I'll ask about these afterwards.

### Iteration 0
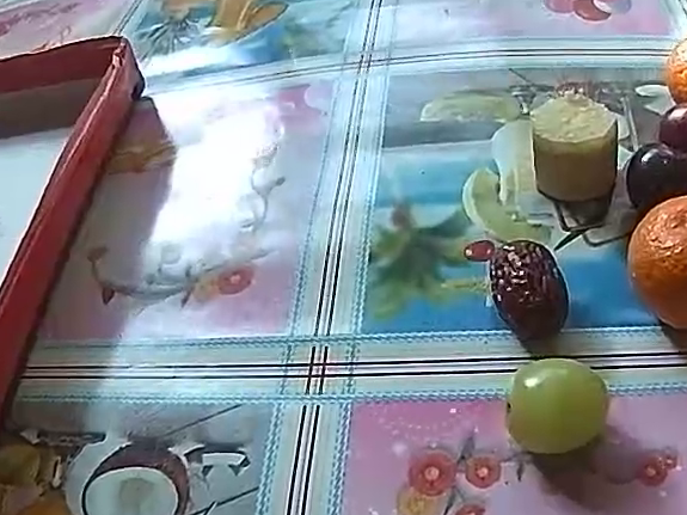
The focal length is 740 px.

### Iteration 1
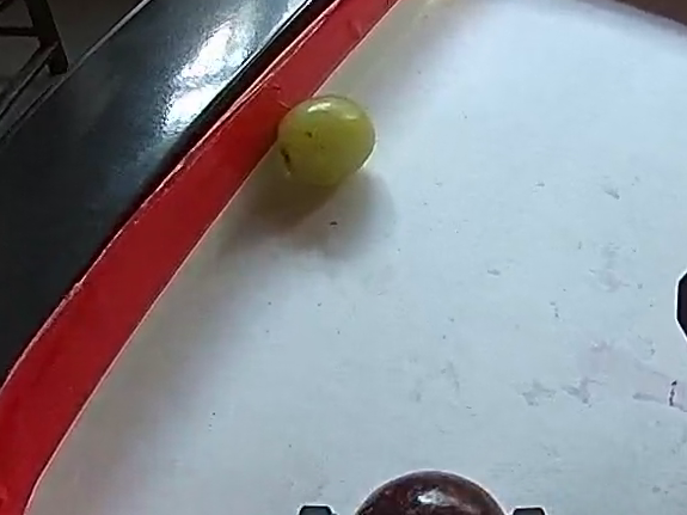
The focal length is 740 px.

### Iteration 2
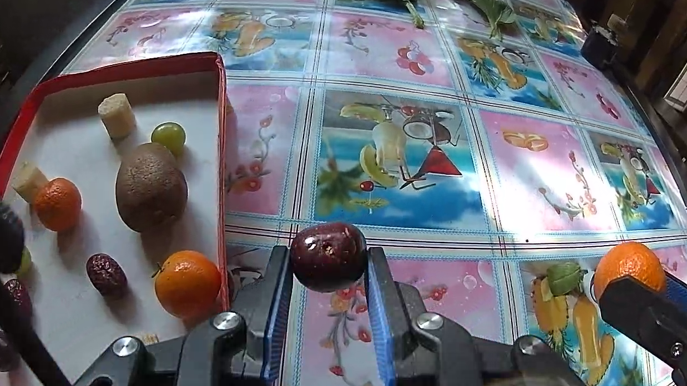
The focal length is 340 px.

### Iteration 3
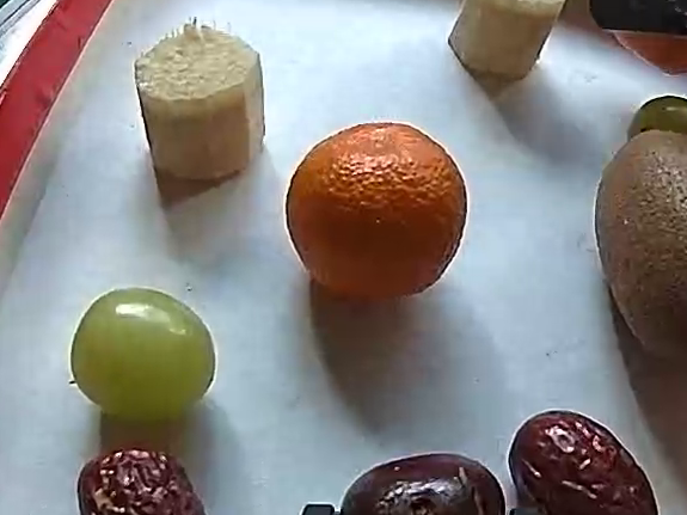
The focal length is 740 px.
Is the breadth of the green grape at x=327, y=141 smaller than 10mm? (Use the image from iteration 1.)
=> No.
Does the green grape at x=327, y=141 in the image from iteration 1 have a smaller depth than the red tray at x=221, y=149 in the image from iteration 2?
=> Yes.
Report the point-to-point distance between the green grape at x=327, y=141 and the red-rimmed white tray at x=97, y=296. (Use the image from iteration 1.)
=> 70mm.
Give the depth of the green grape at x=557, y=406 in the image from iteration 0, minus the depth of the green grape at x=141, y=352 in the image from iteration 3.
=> 54mm.
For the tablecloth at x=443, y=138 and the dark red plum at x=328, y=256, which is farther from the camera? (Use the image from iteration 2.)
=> The tablecloth.
